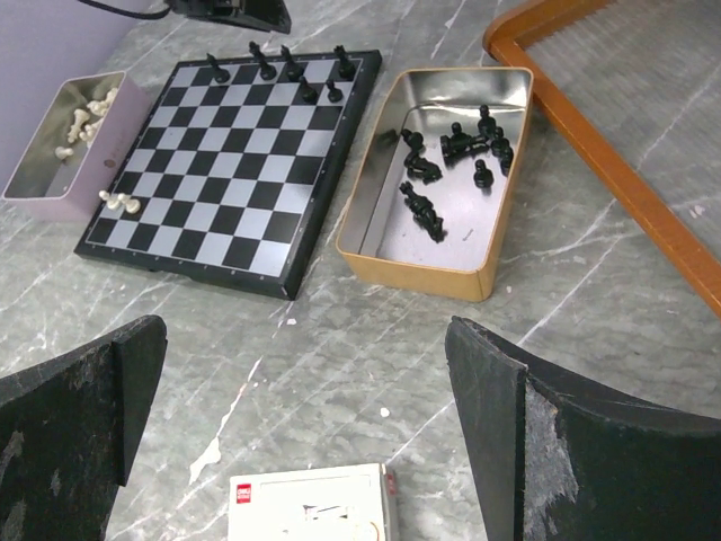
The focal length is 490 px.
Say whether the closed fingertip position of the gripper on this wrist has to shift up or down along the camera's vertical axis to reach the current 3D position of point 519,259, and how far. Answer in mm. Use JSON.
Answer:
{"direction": "up", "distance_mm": 26}

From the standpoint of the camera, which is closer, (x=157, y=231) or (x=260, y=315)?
(x=260, y=315)

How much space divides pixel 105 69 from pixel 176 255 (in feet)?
1.37

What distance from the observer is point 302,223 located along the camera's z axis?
0.44 meters

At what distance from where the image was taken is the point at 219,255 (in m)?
0.45

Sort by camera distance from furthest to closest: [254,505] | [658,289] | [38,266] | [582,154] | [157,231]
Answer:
[38,266], [157,231], [582,154], [658,289], [254,505]

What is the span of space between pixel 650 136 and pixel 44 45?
743 mm

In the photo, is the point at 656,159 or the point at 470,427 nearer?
the point at 470,427

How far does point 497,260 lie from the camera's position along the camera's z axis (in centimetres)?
37.7

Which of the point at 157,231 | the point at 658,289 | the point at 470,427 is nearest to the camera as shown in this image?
the point at 470,427

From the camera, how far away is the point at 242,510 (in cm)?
32.7

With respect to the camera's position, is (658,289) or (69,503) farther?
(658,289)

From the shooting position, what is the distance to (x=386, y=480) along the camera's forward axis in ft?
1.05

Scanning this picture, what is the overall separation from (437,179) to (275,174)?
158 mm

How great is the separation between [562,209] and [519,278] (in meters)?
0.07

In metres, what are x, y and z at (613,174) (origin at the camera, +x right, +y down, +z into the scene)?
(0.183, -0.070, 0.369)

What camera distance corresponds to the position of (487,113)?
1.428 feet

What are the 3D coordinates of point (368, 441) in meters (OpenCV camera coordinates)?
(0.005, 0.124, 0.358)

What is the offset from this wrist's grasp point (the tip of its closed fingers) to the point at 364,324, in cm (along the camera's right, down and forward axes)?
(2.0, 2.6, 25.2)

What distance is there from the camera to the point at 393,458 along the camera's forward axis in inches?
13.71

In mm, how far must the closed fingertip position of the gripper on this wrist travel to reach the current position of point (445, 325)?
247

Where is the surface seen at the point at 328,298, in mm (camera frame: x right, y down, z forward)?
(-28, 24, 420)

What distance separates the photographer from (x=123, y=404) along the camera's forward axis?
0.11m

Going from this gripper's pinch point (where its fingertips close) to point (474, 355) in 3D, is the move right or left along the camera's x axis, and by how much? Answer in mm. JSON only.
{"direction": "right", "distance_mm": 45}

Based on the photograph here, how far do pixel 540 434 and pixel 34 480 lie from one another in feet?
0.29

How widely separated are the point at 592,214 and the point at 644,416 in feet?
1.13

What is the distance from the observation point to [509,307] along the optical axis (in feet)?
1.22
